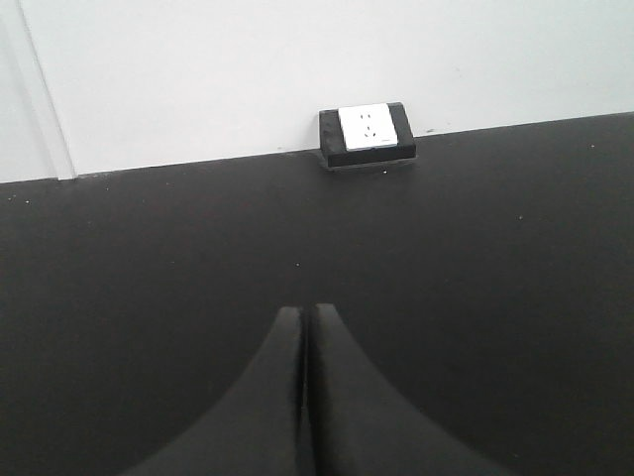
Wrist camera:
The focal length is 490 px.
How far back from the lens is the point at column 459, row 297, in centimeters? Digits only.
49.1
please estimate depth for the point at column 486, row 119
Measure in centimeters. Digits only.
88.6
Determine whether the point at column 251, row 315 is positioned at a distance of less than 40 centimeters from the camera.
no
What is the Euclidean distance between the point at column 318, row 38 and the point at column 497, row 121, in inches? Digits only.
14.3
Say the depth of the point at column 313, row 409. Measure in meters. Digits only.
0.105
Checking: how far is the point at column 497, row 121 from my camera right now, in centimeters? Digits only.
89.0
